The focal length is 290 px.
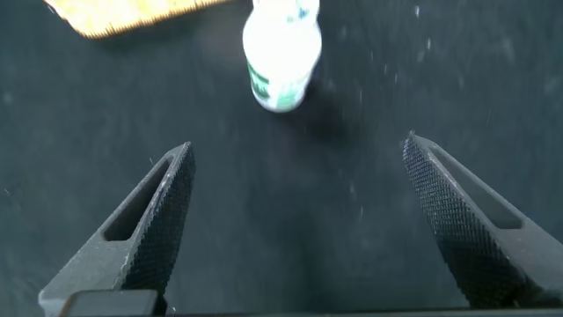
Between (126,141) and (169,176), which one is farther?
(126,141)

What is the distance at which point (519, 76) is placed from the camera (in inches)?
11.04

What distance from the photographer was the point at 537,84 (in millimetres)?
280

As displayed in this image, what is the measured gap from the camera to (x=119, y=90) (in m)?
0.274

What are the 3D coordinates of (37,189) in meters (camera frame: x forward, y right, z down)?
(0.260, -0.220, 0.030)

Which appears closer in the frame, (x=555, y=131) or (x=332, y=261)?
(x=332, y=261)

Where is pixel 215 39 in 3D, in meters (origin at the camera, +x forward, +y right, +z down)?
(0.283, -0.061, -0.118)

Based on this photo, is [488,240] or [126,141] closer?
[488,240]

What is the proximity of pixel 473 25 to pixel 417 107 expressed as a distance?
10.7 centimetres

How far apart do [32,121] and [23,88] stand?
0.034 m

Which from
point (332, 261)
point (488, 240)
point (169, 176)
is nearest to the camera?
point (488, 240)

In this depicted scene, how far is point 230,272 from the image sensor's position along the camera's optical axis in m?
0.253

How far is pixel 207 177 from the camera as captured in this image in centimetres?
26.4

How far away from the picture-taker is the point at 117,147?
0.266 meters

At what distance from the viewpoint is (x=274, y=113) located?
0.273 m

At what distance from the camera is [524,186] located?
0.880 ft

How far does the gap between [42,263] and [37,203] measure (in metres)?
0.054

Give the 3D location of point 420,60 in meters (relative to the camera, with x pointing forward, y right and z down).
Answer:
(0.281, 0.144, -0.097)

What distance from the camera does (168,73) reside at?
0.277 meters

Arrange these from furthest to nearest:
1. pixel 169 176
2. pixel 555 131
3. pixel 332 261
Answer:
pixel 555 131 → pixel 332 261 → pixel 169 176

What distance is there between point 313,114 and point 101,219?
0.720 feet

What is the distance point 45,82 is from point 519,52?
0.470 meters

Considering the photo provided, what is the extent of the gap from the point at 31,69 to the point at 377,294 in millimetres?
390
